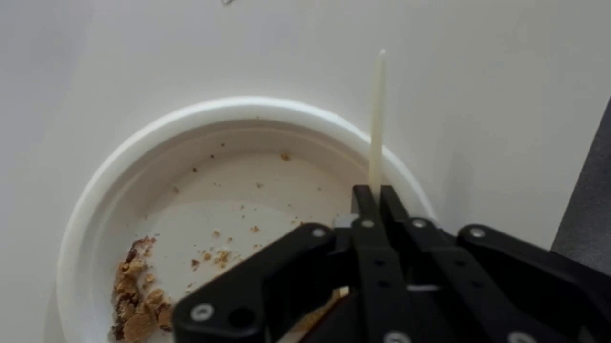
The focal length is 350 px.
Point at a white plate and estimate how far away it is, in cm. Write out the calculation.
Position in the image: (147, 196)
Edges: (58, 270), (343, 119)
Apparent size = √((343 − 58)² + (270 − 119)²) = 323 px
True size ≈ 17.9 cm
Depth = focal length × true size ÷ apparent size = 350 × 17.9 ÷ 323 = 19.4 cm
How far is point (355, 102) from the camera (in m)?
0.209
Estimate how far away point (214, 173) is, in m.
0.206
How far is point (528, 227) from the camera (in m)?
0.216
